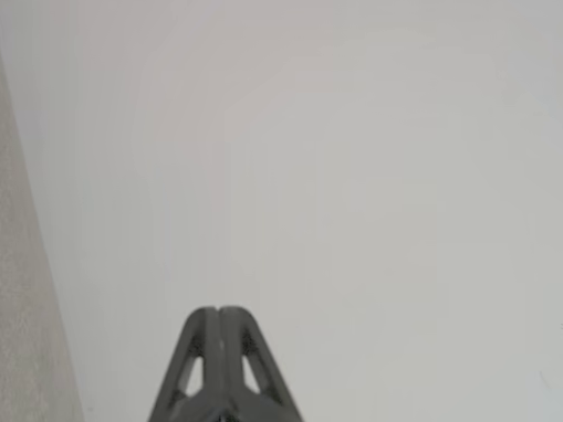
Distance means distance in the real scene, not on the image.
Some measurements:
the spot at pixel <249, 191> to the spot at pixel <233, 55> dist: 148 millimetres
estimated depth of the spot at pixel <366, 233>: 632 millimetres
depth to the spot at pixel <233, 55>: 530 millimetres
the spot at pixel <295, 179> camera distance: 598 millimetres
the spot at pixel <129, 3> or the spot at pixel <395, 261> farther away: the spot at pixel <395, 261>
